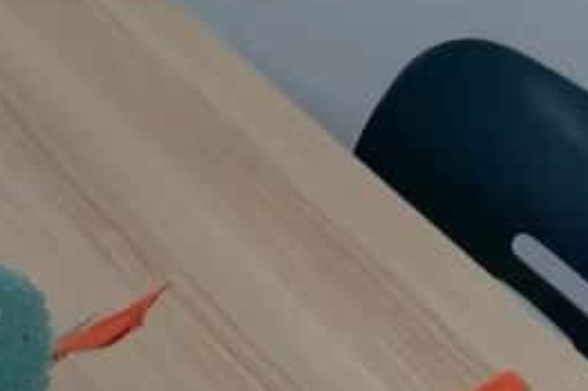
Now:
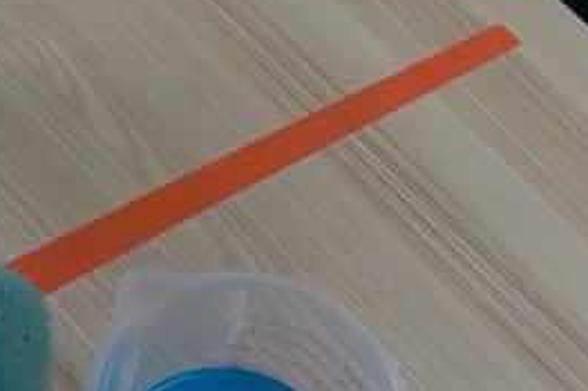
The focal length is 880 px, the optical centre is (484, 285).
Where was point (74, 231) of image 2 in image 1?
out of view
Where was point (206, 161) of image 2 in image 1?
out of view
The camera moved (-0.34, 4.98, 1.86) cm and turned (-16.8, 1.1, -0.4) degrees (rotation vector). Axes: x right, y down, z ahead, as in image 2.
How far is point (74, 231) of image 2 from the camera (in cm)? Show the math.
In image 1: out of view, so can't triangulate
Depth by eye ~ 35.9 cm
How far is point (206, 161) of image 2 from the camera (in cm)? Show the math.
In image 1: out of view, so can't triangulate
Depth by eye ~ 40.4 cm
